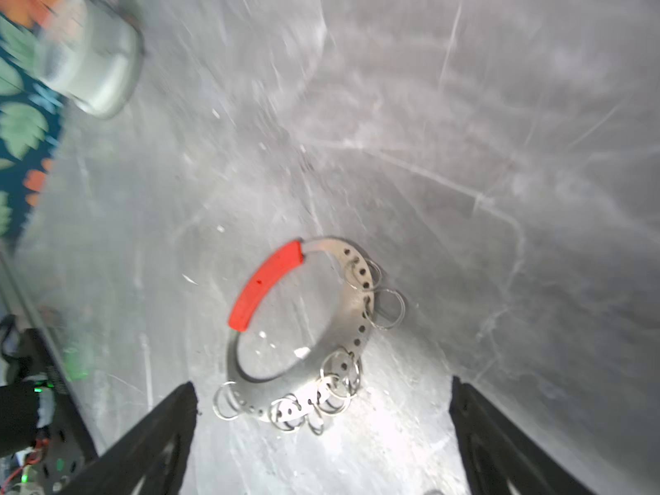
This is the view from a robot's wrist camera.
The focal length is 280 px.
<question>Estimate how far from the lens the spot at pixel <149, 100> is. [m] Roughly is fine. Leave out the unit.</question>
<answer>0.30</answer>
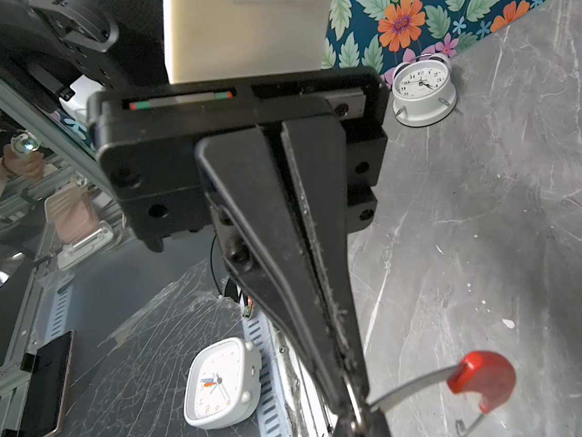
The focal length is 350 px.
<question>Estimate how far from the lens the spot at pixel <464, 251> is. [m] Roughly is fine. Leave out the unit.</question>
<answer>0.43</answer>
